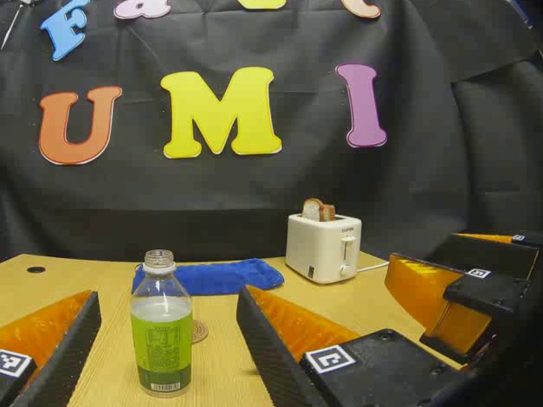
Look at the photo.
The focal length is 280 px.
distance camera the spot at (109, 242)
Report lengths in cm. 68.1
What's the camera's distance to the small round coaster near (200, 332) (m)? 0.366
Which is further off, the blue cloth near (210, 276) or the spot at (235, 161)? spot at (235, 161)
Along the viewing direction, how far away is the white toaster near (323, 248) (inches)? 22.9
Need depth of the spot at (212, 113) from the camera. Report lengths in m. 0.733
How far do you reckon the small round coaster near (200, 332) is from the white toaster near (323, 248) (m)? 0.317
